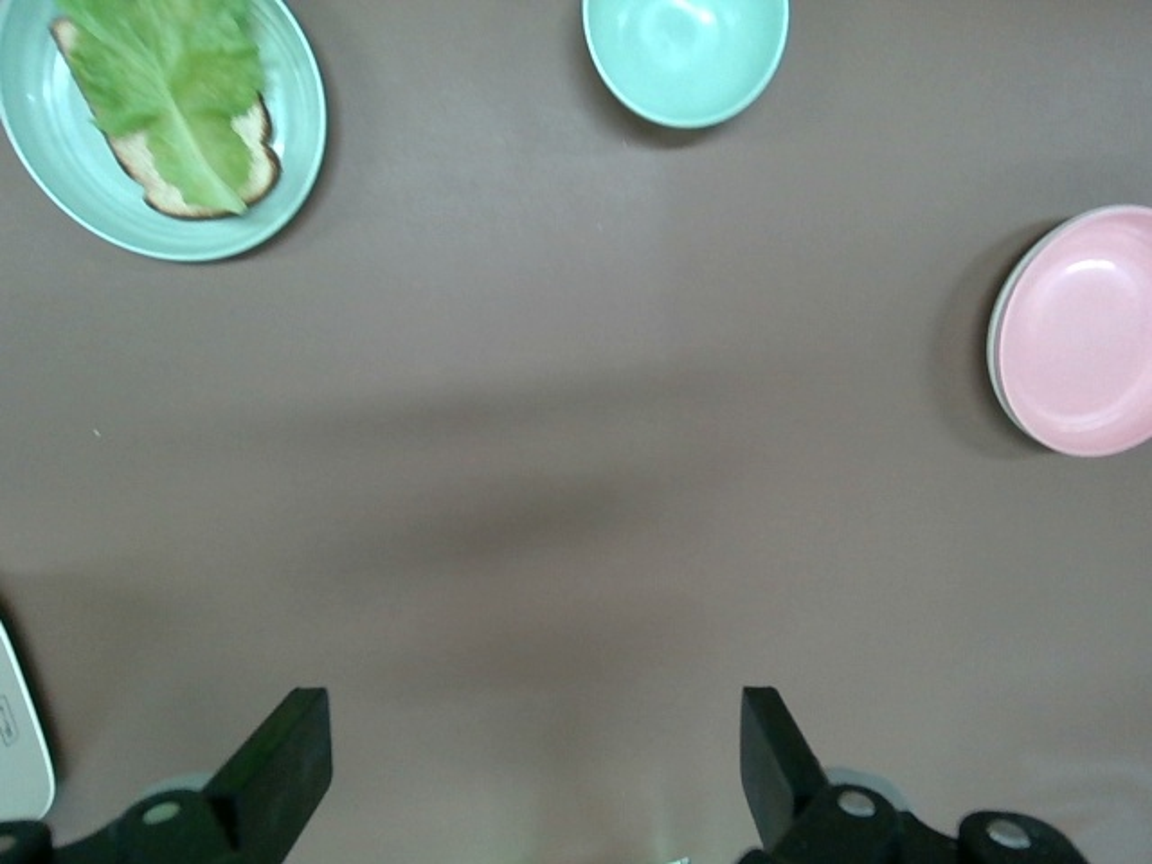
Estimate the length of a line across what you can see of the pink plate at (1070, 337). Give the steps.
Physical size ~ 19.0 cm
Edge pixels: (1070, 222), (1070, 454)
Size in the image = 454 - 222 = 232 px
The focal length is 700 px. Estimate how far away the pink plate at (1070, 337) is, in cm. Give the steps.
Distance from the camera = focal length * physical size / size in the image = 700 * 19.0 / 232 = 57.3 cm
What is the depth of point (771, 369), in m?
0.561
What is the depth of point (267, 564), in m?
0.557
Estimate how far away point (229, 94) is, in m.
0.454
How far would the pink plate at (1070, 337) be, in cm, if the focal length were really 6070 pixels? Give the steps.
Distance from the camera = focal length * physical size / size in the image = 6070 * 19.0 / 232 = 497.1 cm
